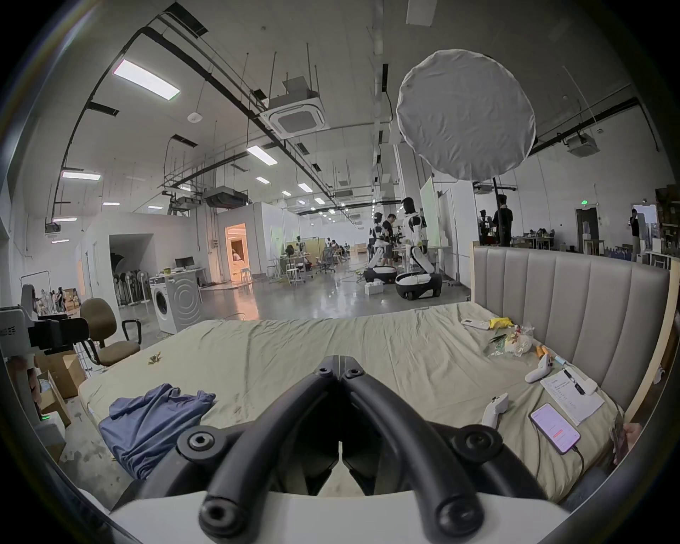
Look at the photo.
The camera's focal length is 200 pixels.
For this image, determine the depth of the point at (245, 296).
4.670 m
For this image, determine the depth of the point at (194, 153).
5.307 m
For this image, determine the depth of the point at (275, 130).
3.053 m
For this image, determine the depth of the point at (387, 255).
4.212 m
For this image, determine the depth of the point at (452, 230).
3.369 m
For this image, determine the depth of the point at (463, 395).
0.418 m
